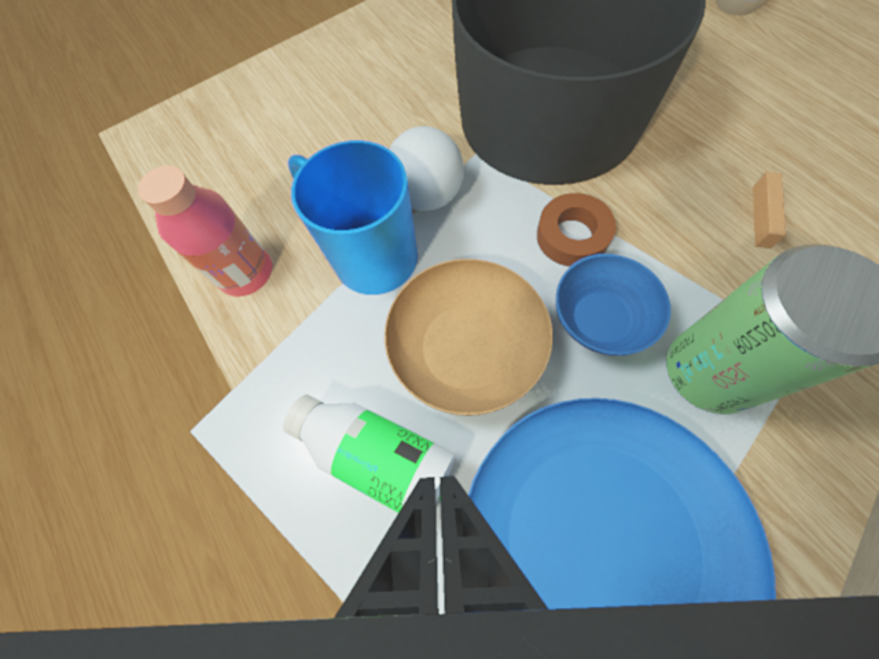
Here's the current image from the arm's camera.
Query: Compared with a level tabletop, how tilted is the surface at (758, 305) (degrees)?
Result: 89 deg
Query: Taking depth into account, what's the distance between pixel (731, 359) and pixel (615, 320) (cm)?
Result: 9.6 centimeters
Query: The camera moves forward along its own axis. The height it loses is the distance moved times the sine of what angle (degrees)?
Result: 67 deg
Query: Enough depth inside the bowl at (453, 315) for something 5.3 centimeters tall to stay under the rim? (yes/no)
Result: No
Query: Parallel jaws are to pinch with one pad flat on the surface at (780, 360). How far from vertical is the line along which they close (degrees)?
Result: 90 deg
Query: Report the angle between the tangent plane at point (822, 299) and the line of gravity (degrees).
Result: 90 deg
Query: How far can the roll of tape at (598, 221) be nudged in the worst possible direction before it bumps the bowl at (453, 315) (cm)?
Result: 4.7 centimeters
